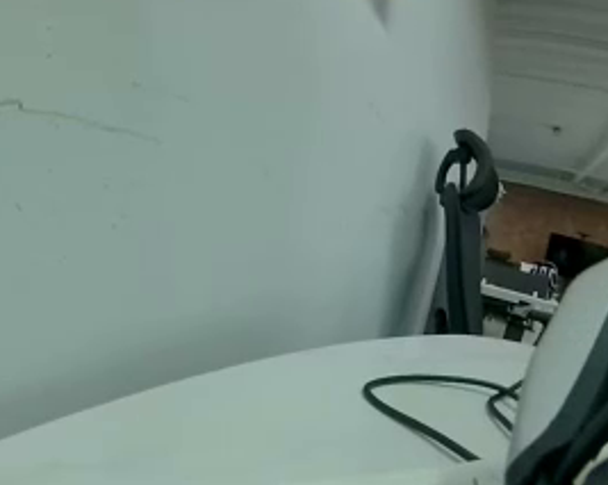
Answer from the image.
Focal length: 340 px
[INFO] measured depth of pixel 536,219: 405.5 centimeters
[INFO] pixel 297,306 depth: 44.3 centimeters
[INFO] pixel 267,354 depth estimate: 39.6 centimeters
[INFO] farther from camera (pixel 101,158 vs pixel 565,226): Pixel 565,226
